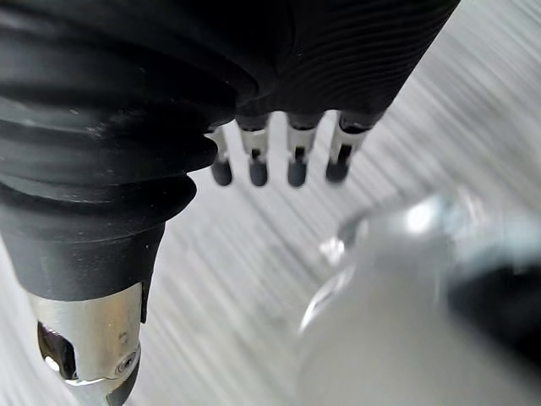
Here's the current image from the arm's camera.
If I'm looking through this camera, how far away is the point at (x=206, y=260) in centimeters? Answer in JSON. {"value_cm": 62.9}
Tell me the distance from the camera to the point at (x=532, y=62). (Unit: centimeters) Answer in JSON. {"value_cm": 47.7}
Quick one: depth of the point at (x=210, y=354) in centimeters? Answer in JSON. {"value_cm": 62.5}
Straight-line distance, the point at (x=265, y=360) to the point at (x=206, y=260) in centimeters? Answer in JSON. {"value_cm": 27.3}
